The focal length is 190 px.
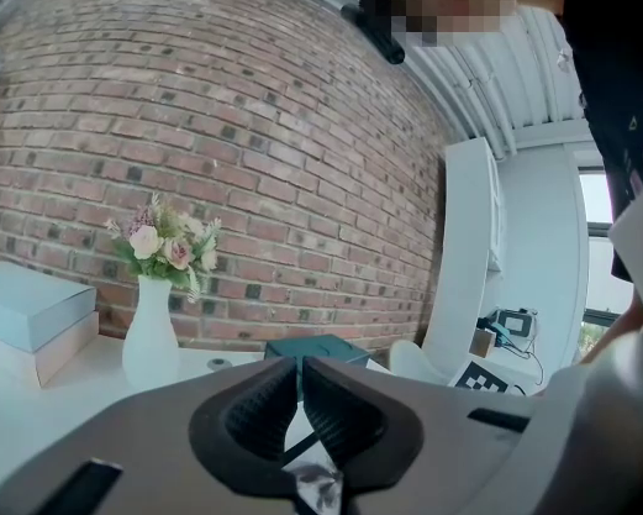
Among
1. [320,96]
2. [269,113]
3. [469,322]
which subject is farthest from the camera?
[469,322]

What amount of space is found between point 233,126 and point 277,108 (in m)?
0.17

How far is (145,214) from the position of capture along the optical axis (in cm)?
19.8

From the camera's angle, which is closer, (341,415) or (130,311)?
(341,415)

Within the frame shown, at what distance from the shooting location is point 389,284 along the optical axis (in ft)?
2.76

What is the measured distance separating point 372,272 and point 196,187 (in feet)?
2.24

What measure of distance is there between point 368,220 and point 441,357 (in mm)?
848

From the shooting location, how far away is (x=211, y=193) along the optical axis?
0.42 m

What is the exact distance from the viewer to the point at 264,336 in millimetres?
521

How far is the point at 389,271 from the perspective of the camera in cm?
83.4

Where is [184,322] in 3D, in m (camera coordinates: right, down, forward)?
(-0.354, 0.169, 0.393)

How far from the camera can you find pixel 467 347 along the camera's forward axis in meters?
0.78

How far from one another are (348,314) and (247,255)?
44.5 centimetres

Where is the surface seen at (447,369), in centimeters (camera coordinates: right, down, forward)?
(69.1, 58.8, 81.9)

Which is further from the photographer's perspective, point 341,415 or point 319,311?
point 319,311

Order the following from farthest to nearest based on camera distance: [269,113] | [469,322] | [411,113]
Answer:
1. [411,113]
2. [469,322]
3. [269,113]

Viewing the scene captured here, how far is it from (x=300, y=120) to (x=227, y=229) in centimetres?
44.0

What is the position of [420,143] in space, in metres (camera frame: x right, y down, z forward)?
(0.605, -0.685, 0.988)

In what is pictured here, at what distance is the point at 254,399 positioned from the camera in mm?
61

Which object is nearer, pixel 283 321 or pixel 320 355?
pixel 320 355

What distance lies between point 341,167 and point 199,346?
74.2 centimetres

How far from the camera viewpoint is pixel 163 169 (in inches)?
13.71

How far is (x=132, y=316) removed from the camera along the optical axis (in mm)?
316
